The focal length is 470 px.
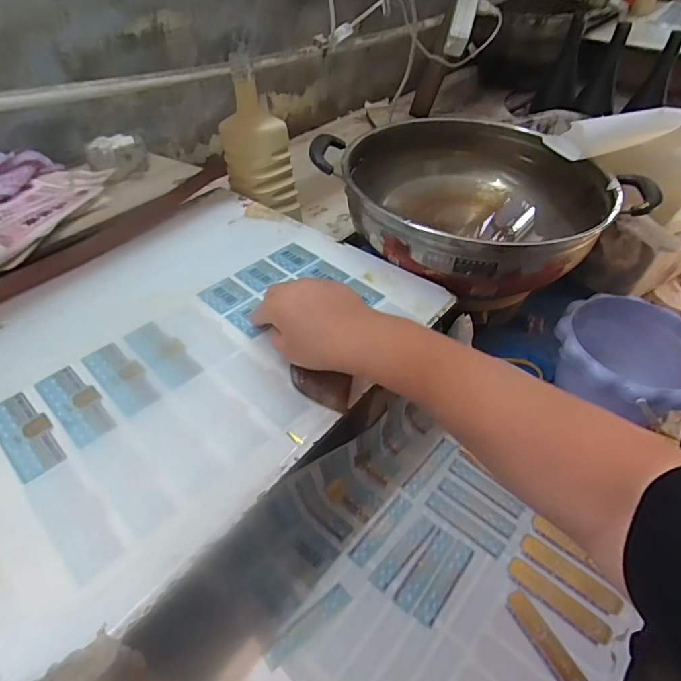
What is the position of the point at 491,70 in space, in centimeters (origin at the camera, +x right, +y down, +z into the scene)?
(45.1, -80.3, 139.3)

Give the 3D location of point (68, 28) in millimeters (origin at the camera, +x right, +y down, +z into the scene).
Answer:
(-385, -443, 676)

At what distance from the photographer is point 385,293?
50.8cm

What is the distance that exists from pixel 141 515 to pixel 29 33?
0.678m

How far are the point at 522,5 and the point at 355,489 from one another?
137.3 cm

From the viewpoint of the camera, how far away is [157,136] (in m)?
0.858

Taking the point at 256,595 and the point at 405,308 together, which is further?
the point at 405,308

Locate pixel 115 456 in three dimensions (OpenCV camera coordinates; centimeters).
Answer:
(-18.1, 9.3, 38.0)

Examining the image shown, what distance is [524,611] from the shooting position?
404 millimetres

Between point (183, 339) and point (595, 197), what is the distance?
51.9 centimetres

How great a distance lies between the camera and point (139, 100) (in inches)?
31.86

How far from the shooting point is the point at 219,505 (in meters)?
0.346

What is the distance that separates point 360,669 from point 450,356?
0.890 ft

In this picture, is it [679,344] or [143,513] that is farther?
[679,344]

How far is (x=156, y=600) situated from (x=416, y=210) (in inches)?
21.06

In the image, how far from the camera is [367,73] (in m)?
1.225

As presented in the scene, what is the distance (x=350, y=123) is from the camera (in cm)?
119.5

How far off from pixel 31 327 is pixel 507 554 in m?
0.523

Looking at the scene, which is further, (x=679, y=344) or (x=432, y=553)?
(x=679, y=344)

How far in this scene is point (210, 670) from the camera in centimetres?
36.4

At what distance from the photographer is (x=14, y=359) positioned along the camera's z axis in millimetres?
450

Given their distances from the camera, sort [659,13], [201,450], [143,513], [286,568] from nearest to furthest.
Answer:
[143,513], [201,450], [286,568], [659,13]

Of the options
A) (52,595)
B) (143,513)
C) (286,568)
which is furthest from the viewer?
(286,568)
